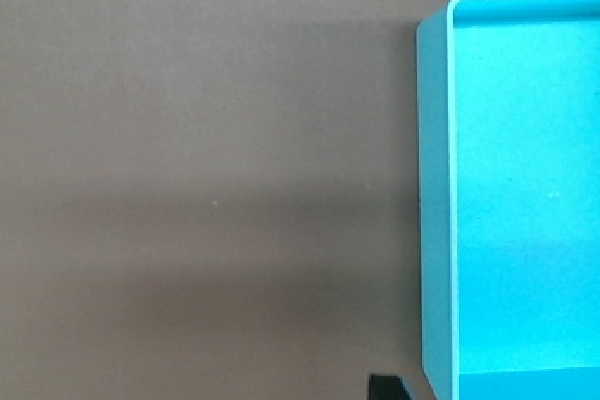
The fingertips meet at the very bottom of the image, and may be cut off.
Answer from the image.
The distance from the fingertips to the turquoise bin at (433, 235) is 37.8cm.
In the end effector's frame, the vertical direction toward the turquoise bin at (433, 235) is down.
